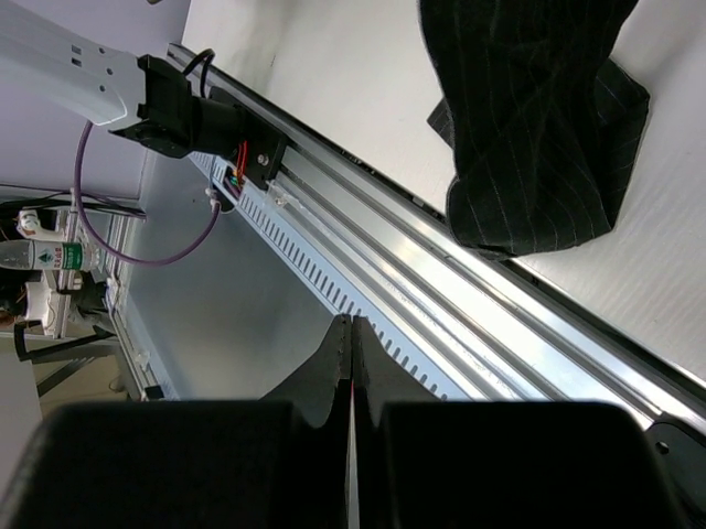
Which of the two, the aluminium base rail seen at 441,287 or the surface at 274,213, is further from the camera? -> the surface at 274,213
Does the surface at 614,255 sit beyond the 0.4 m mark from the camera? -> no
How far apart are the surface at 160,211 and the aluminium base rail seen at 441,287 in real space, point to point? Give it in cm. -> 58.4 cm
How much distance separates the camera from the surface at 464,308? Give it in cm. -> 32.0 cm
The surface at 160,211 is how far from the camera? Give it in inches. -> 29.2 in
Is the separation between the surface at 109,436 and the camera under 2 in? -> yes
